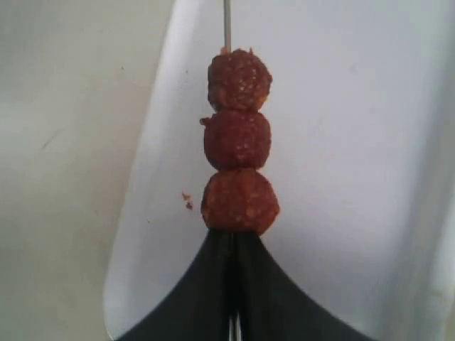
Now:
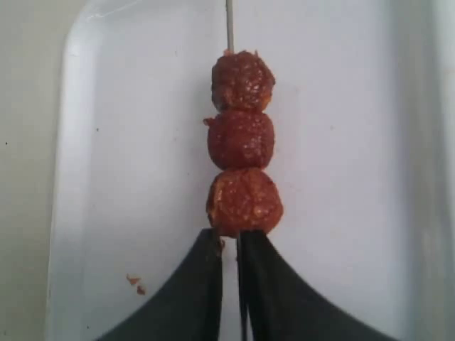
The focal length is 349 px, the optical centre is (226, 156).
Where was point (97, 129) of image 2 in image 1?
[186, 67]
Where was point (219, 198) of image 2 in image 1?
moved
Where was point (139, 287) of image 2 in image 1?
[188, 203]
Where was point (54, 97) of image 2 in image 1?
[161, 32]
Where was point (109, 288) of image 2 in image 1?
[169, 197]
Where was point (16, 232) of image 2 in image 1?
[117, 138]
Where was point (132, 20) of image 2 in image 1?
out of view
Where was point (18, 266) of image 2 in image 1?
[113, 164]
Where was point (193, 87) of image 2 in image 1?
[267, 45]
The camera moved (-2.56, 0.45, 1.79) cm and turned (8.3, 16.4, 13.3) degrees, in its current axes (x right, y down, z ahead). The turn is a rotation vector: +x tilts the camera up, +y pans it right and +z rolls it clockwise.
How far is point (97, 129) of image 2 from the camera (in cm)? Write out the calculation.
Same point in image 1: (186, 67)
Lens distortion: small
With the camera's turn undone = (186, 67) rotated by (-8.3, -16.4, -13.3) degrees = (66, 138)
Parallax in x = 66 − 97 = -31 px
Pixels from centre = 66 − 226 = -160 px
Depth = (focal length × move right − pixels from centre × move ahead) ÷ parallax = (349 × (-2.56) − (-160) × 1.79) ÷ (-31) = (-893.44 − (-286.4)) ÷ (-31) = -607.04 ÷ (-31) = 19.6 cm
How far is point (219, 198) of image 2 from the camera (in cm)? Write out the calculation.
Same point in image 1: it moved, so can't triangulate
Estimated depth ≈ 11.0 cm
